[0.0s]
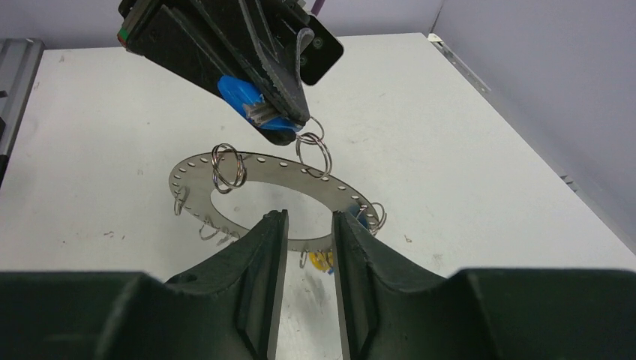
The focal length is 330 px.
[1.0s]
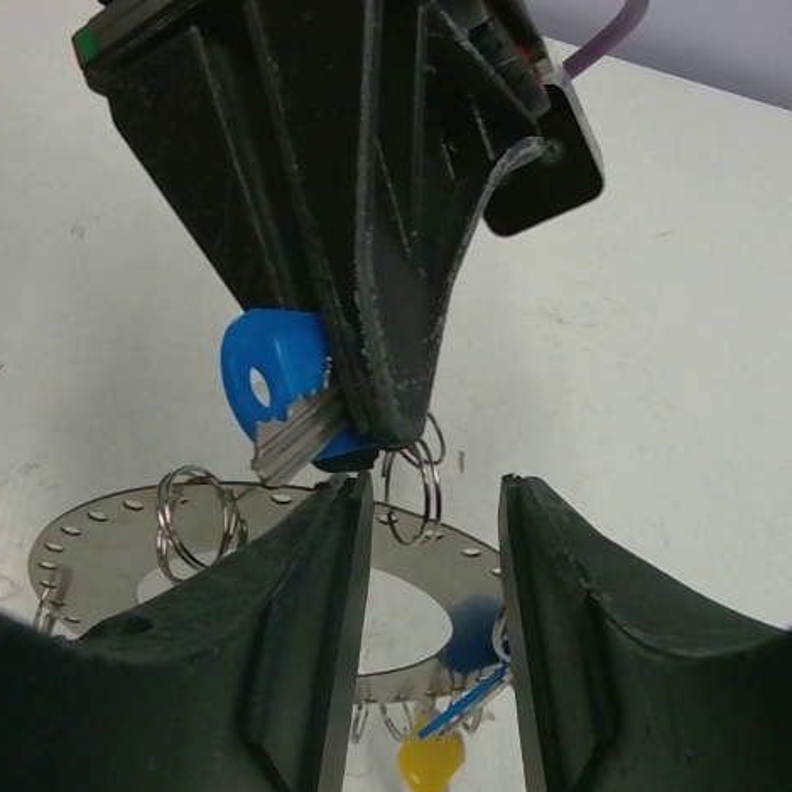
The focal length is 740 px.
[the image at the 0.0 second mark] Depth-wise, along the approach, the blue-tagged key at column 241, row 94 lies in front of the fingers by 0.007 m.
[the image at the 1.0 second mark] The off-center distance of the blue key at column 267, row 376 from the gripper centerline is 0.021 m left.
